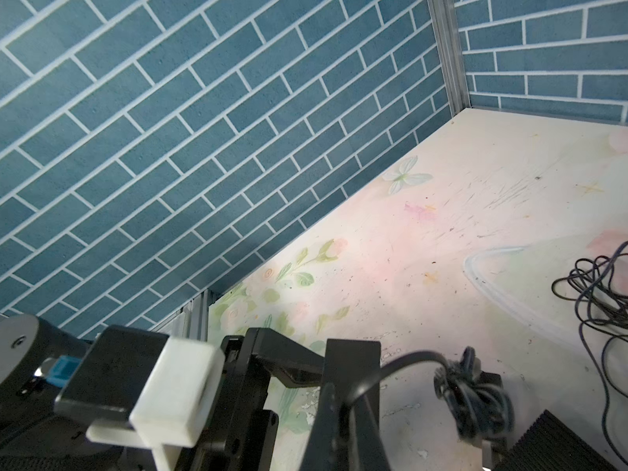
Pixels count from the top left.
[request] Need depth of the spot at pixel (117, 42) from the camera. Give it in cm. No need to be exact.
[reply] 44 cm
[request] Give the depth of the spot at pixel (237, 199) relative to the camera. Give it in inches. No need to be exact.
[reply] 23 in
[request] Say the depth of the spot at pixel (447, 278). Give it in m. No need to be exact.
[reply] 0.33 m
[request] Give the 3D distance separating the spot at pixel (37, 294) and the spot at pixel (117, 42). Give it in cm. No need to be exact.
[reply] 46 cm
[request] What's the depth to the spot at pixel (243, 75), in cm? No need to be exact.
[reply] 49 cm
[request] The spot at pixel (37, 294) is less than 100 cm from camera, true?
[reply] Yes
